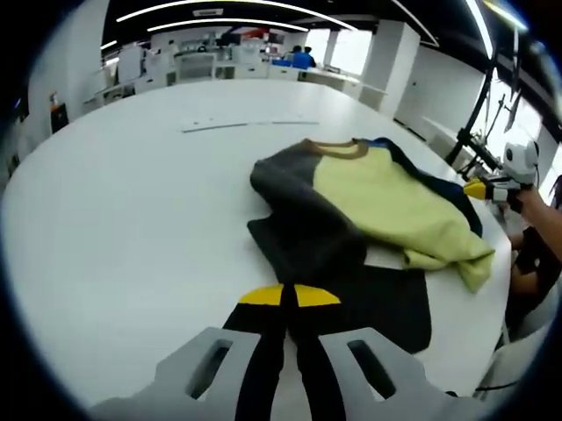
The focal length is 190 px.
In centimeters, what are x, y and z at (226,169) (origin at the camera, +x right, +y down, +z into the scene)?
(-7.6, -4.7, 21.7)

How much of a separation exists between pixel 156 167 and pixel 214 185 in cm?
9.9

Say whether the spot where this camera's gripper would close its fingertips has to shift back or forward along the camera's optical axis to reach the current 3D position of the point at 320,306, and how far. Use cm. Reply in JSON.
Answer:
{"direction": "back", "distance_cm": 4.0}

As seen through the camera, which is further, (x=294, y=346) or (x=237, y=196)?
(x=237, y=196)

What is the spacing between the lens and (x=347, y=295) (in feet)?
0.449

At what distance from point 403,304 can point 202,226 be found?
201mm

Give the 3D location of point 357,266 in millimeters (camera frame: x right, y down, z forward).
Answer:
(63, 53, 155)

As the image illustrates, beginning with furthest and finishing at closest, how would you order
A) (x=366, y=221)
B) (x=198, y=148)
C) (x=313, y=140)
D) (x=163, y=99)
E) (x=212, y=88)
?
(x=212, y=88), (x=163, y=99), (x=313, y=140), (x=198, y=148), (x=366, y=221)

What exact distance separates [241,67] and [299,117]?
1.914 metres

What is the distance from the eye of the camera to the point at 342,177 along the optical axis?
230 mm

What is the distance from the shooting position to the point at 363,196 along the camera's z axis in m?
0.208

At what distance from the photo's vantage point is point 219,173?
211 millimetres

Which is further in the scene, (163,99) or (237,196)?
(163,99)

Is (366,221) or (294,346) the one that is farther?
(366,221)

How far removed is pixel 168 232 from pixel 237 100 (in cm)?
42.4

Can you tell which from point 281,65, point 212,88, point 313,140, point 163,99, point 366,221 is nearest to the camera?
point 366,221

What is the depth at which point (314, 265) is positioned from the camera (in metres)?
0.141

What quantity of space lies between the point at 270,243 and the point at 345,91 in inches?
118.37

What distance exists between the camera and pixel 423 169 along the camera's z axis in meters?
0.338

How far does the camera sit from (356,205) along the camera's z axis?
7.65 inches

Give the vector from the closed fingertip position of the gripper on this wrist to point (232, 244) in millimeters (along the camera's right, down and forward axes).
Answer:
(-45, -19, 27)

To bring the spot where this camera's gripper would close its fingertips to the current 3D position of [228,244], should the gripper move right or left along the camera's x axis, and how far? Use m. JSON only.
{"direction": "left", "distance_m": 0.048}

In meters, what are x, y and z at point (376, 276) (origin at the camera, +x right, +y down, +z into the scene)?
(0.081, 0.064, 0.150)

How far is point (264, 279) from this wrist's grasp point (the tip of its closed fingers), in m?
0.020

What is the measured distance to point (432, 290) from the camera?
0.140m

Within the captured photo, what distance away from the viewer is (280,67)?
175.4 cm

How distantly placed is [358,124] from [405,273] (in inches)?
16.08
